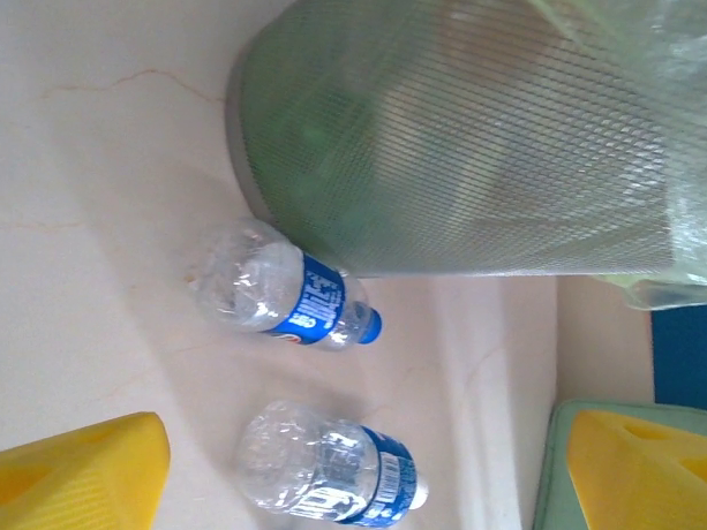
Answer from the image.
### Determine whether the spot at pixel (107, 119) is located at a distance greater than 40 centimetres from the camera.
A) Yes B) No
B) No

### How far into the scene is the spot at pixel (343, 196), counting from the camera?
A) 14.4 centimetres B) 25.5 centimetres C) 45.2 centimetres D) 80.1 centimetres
B) 25.5 centimetres

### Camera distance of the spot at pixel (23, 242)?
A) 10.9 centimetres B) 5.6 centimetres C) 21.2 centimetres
C) 21.2 centimetres

